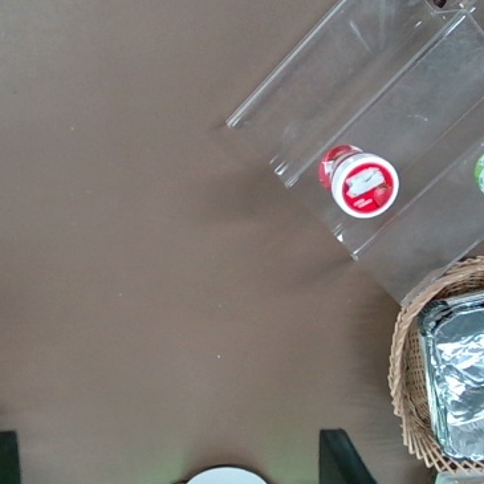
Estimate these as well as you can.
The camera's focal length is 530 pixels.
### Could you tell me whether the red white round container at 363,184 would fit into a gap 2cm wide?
no

